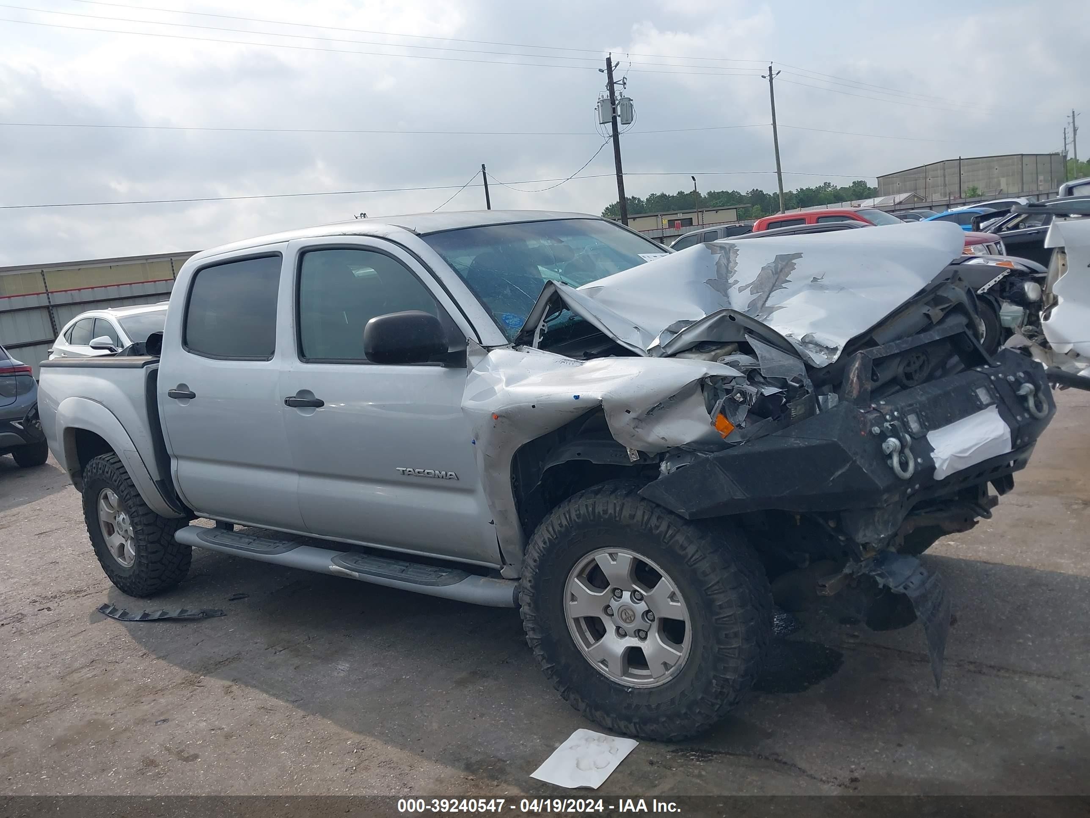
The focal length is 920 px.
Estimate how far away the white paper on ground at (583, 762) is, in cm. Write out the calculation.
Opposite edges: (530, 775), (637, 742)
Real size ≈ 38.8 cm
Size in the image = √((637 - 530)² + (775 - 742)²) = 112 px
Depth = focal length · real size / size in the image = 920 · 38.8 / 112 = 318.7 cm
